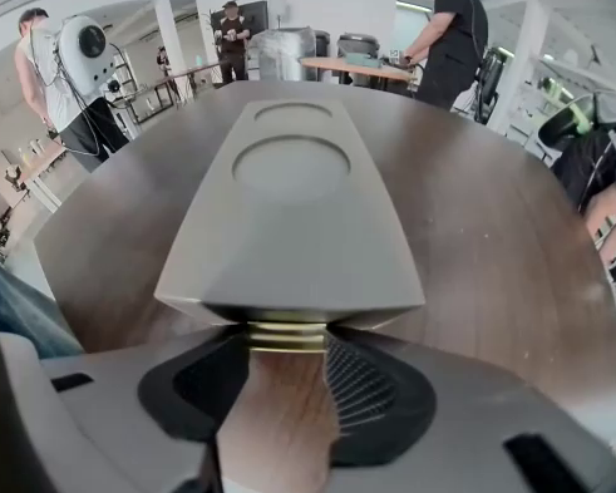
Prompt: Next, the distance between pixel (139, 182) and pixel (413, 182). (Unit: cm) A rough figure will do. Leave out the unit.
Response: 40

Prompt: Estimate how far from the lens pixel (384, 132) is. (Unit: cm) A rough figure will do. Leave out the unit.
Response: 31

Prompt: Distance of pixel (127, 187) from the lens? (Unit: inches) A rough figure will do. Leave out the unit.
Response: 8

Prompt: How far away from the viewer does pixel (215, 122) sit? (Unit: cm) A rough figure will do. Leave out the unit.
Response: 32

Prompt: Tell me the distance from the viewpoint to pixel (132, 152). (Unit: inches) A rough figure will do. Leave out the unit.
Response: 11

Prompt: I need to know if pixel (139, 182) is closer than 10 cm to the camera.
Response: nope

